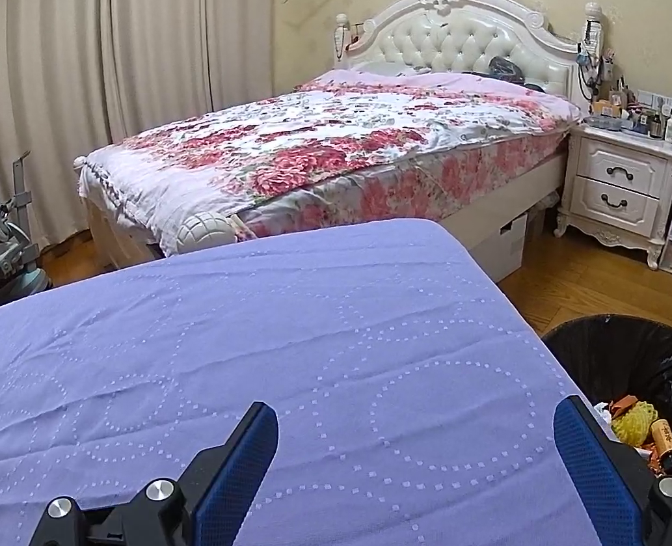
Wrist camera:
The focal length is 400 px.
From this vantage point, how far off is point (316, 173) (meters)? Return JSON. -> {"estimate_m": 0.731}
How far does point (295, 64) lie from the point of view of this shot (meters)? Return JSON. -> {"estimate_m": 3.105}
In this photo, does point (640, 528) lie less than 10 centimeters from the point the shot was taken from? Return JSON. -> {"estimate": true}
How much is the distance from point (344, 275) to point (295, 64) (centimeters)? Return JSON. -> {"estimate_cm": 328.4}
